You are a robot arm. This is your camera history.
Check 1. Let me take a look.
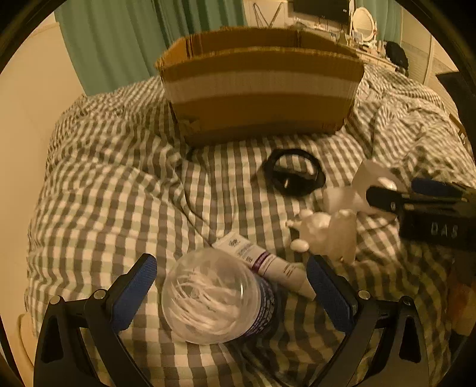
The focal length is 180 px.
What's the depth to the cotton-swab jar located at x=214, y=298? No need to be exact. about 4 inches
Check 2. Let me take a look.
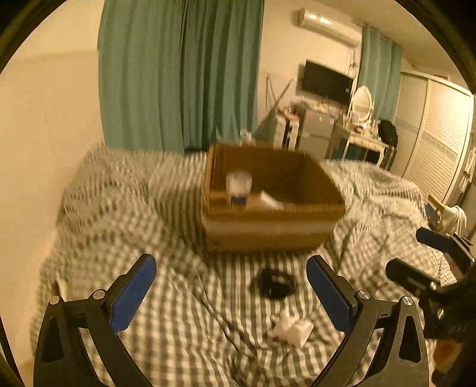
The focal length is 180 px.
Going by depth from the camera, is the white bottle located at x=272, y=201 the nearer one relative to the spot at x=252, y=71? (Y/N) Y
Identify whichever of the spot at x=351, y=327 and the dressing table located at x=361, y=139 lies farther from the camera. the dressing table located at x=361, y=139
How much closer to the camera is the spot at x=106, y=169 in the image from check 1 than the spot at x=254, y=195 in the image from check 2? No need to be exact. 14 inches
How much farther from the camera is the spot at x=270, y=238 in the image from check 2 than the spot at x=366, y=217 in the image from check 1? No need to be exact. 6 inches
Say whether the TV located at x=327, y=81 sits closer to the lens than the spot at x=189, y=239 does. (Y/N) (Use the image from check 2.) N
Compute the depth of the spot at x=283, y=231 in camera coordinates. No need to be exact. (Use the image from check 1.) about 8 inches
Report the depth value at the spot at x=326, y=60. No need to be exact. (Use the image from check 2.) about 62 inches
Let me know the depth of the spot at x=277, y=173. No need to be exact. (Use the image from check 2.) about 20 inches
